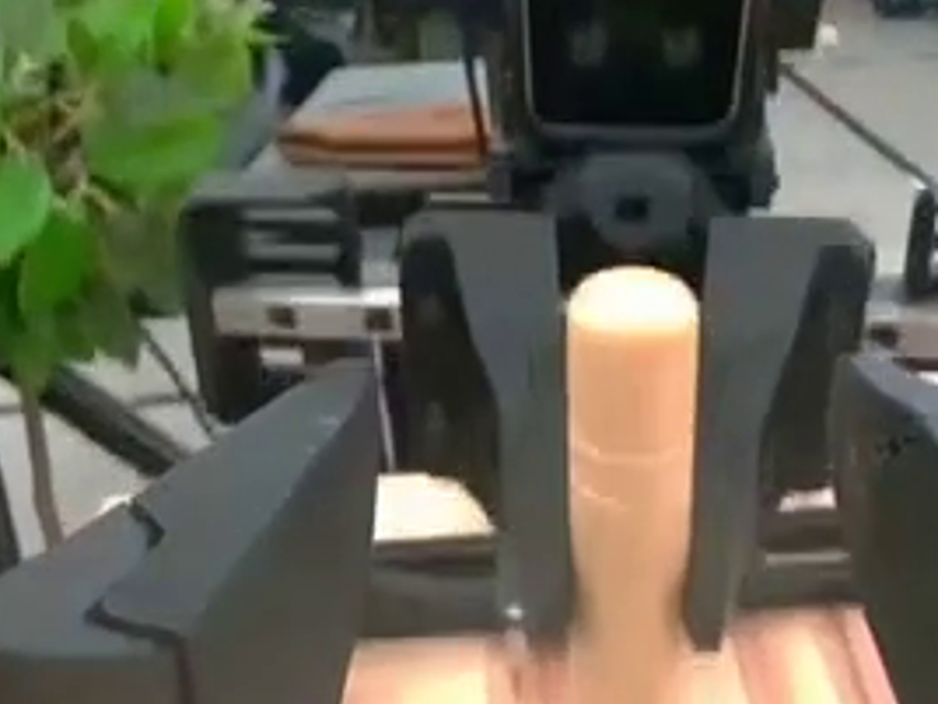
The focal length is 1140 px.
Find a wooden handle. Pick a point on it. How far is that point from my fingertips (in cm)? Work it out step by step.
Where the fingertips would meet: at (613, 403), depth ≈ 10.9 cm
Wooden handle: at (635, 313), depth ≈ 14.0 cm
Forward = object depth - fingertip depth = 14.0 - 10.9 = 3.1 cm
Right of the fingertips ≈ 0.6 cm
Down from the fingertips ≈ -0.6 cm
Total distance = √(forward² + right² + down²) = √(3.1² + 0.6² + (-0.6)²) = 3.2 cm
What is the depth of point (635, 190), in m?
0.22
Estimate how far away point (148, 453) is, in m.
0.63
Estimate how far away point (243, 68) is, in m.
0.45
